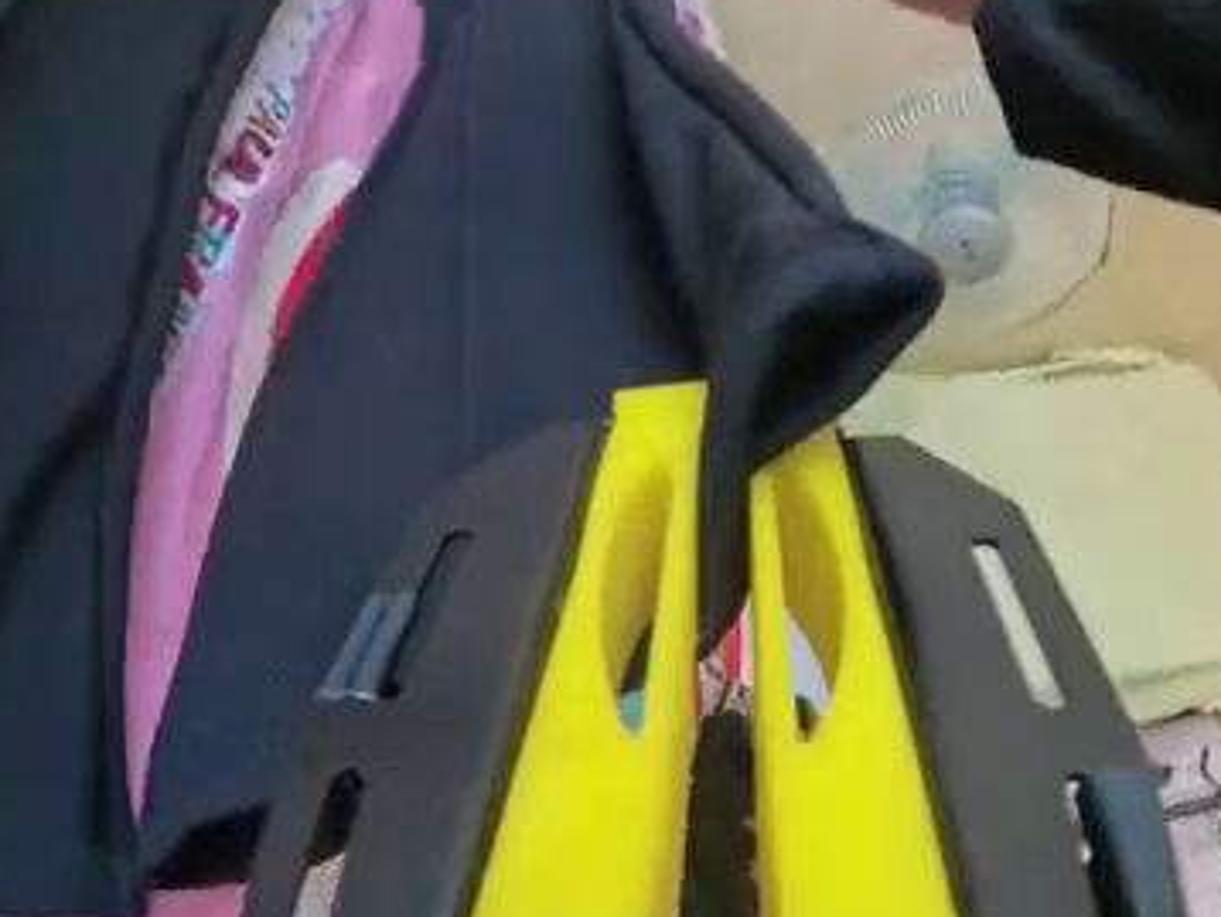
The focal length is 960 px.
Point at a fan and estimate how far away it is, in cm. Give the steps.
Location: (936, 168)
Endpoints: (906, 93), (1053, 307)
Size in the image = √((1053 − 906)² + (307 − 93)²) = 260 px
Physical size ≈ 41.3 cm
Distance from the camera = focal length × physical size / size in the image = 960 × 41.3 / 260 = 152.5 cm
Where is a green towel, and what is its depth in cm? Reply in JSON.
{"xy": [1130, 472], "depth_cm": 241.4}
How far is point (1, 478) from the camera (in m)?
0.234
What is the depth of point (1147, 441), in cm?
246.5
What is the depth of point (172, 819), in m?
0.239
